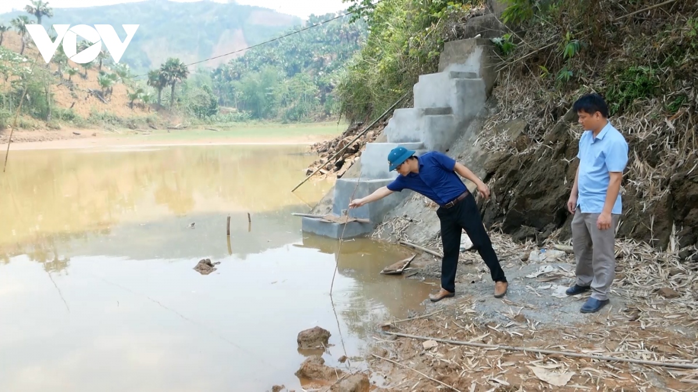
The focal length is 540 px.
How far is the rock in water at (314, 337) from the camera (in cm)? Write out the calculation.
Edges: (297, 335), (330, 335)
True size ≈ 25.2 cm
Size in pixels = 330 − 297 = 33 px
Depth = focal length × true size ÷ size in pixels = 540 × 25.2 ÷ 33 = 412.4 cm
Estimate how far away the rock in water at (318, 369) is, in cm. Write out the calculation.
Edges: (295, 372), (342, 372)
True size ≈ 31.7 cm
Size in pixels = 342 − 295 = 47 px
Depth = focal length × true size ÷ size in pixels = 540 × 31.7 ÷ 47 = 364.2 cm
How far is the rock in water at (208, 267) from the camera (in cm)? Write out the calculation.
Edges: (193, 268), (216, 268)
True size ≈ 26.7 cm
Size in pixels = 216 − 193 = 23 px
Depth = focal length × true size ÷ size in pixels = 540 × 26.7 ÷ 23 = 626.9 cm
